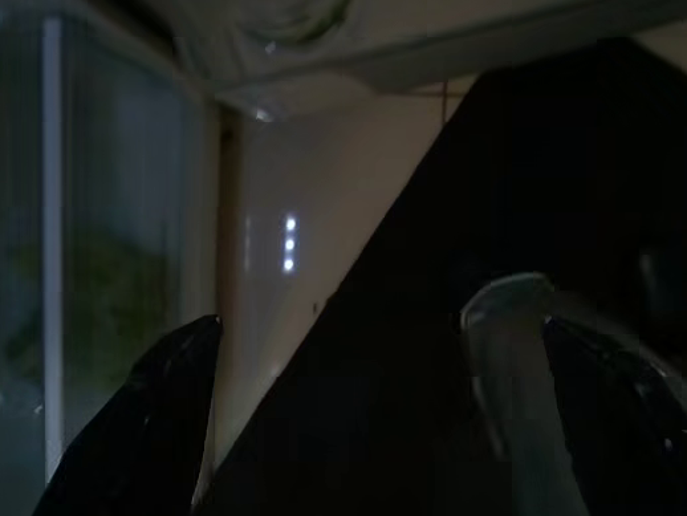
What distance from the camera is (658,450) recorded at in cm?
7.4

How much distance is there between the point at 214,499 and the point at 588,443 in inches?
27.37

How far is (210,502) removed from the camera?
693 millimetres

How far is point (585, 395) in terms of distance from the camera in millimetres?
95

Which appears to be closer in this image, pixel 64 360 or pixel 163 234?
pixel 64 360

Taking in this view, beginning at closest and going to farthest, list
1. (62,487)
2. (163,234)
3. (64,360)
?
(62,487) < (64,360) < (163,234)

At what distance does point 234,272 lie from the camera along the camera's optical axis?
0.707m

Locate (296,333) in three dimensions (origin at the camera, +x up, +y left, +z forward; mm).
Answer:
(-97, 60, 699)

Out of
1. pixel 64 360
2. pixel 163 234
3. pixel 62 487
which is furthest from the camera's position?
pixel 163 234

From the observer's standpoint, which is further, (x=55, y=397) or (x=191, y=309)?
(x=191, y=309)

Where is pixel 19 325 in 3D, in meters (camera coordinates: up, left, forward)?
(-0.057, 0.274, 0.459)

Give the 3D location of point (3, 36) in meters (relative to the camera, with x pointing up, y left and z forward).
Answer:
(0.168, 0.258, 0.417)

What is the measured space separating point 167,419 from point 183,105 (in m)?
0.548

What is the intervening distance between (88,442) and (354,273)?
613mm

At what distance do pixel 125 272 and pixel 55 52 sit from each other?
18.9cm

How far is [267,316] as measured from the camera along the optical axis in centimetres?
70.5

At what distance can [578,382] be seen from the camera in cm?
9.7

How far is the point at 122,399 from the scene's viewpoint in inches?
3.22

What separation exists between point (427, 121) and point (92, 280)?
17.32 inches

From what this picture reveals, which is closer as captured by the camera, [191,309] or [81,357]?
[81,357]

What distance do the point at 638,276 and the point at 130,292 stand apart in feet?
1.834

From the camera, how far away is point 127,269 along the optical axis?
1.654ft

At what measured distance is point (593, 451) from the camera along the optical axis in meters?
0.091
